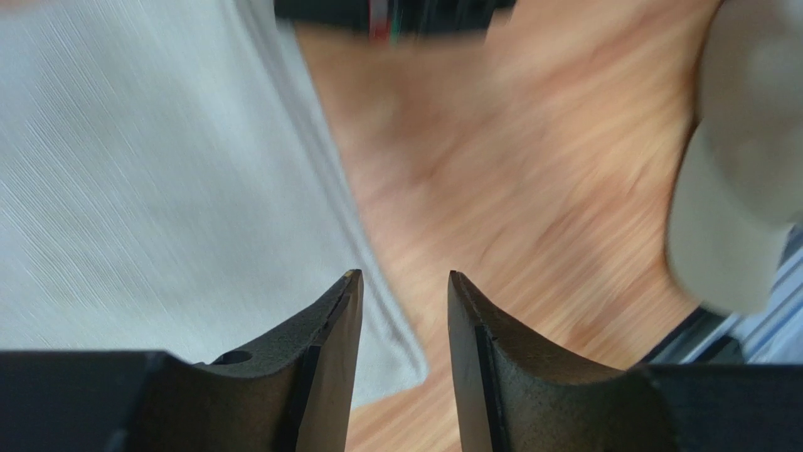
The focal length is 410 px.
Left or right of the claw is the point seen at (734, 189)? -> right
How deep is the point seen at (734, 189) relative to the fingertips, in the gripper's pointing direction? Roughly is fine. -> about 146 mm
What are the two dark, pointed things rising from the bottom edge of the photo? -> Gripper fingers
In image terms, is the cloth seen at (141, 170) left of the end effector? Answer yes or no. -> yes
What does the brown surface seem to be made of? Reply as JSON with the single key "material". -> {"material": "wood"}
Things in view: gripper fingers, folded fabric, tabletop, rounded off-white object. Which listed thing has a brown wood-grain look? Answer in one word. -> Tabletop
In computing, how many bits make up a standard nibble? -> Four bits
